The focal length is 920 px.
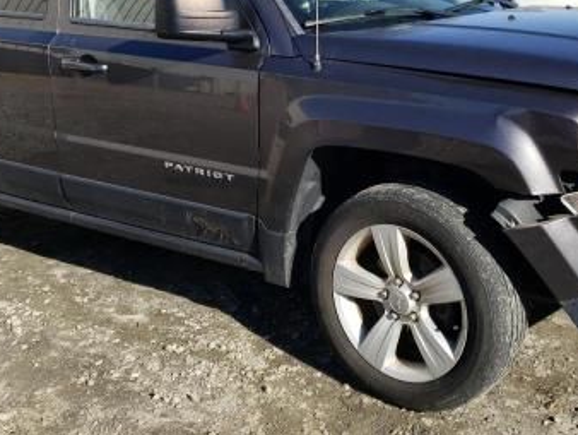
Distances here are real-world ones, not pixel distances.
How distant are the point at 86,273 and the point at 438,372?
2.44m

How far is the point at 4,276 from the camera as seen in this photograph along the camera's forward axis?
516 cm

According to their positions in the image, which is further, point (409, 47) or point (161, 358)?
point (161, 358)

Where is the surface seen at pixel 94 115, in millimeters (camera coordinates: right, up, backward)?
(-898, 471, -4232)

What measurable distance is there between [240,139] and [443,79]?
0.94 metres

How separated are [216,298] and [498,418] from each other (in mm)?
1716

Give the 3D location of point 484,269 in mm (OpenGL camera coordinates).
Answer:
(683, -180, -3209)

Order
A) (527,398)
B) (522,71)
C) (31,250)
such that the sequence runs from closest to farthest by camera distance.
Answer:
(522,71)
(527,398)
(31,250)

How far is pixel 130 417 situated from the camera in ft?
11.9

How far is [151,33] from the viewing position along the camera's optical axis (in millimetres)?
3991

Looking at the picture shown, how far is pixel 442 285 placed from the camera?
3345 millimetres

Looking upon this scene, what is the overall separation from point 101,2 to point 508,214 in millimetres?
2205

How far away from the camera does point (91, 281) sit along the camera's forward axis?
5034 mm

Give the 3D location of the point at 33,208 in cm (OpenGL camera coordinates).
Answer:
(-134, 5, -482)

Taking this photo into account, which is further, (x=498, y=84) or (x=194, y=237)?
(x=194, y=237)

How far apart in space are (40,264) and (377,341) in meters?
2.51

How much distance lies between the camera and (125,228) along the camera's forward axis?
4357mm

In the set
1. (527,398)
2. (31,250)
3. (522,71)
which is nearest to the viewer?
(522,71)

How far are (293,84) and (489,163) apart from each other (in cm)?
87

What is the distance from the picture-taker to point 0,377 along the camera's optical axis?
3.98 metres

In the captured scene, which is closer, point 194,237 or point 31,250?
point 194,237

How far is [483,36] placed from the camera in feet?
11.1

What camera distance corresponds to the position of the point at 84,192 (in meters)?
4.44
